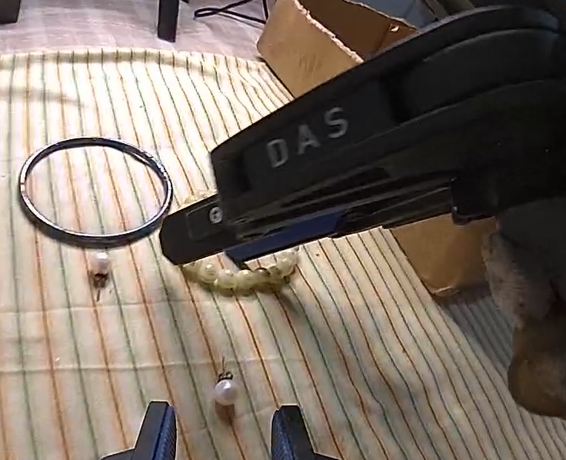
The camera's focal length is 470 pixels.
> How far does the camera sit from pixel (401, 341)? Reply in plain English.
Pixel (401, 341) lies at roughly 20.9 cm from the camera.
> How far does the camera sit from pixel (35, 432)? Reply in plain English.
Pixel (35, 432) lies at roughly 11.9 cm from the camera.
> How far does the camera sit from pixel (303, 193)? Reply in plain English.
Pixel (303, 193) lies at roughly 9.9 cm from the camera.
> How far does the camera sit from pixel (88, 92)? Reply in plain English.
Pixel (88, 92) lies at roughly 24.6 cm from the camera.
> How far does the camera sit from pixel (325, 255)? Reply in plain English.
Pixel (325, 255) lies at roughly 22.7 cm from the camera.
> How far does the camera sit from pixel (25, 55)? Reply in plain English.
Pixel (25, 55) lies at roughly 24.8 cm from the camera.
